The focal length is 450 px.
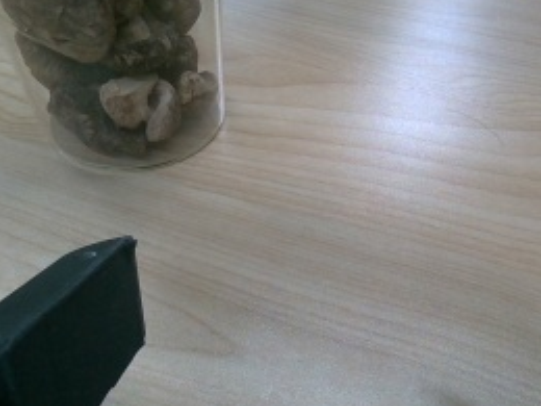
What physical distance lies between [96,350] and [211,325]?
2.00 inches

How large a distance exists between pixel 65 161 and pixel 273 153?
70 mm

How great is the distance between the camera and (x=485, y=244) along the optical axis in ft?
0.464

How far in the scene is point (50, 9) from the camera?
0.119m

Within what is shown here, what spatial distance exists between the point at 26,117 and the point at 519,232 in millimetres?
180

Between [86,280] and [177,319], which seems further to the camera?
[177,319]

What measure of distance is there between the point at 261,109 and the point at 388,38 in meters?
0.089

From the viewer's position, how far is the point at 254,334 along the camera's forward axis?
12.0 centimetres

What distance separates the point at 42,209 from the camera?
147 millimetres

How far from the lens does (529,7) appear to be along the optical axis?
0.855 ft

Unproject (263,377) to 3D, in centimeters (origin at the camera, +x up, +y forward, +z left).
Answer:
(-4.4, 11.3, 0.2)

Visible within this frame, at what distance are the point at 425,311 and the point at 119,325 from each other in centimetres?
8.4

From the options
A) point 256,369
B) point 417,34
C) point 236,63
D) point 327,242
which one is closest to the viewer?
point 256,369

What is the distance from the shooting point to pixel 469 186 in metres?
0.159

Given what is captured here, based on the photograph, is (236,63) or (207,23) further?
(236,63)

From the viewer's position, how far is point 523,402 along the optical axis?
4.24 inches

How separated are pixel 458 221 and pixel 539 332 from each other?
0.141ft

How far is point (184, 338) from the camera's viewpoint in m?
0.120

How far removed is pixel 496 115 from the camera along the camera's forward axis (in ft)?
0.617

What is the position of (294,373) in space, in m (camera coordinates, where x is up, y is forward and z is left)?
(-0.043, 0.113, -0.006)

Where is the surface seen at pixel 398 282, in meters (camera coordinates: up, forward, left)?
(-0.024, 0.131, -0.038)

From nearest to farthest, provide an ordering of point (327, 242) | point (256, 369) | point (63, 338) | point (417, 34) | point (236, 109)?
point (63, 338) → point (256, 369) → point (327, 242) → point (236, 109) → point (417, 34)

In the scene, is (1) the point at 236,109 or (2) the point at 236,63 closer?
(1) the point at 236,109
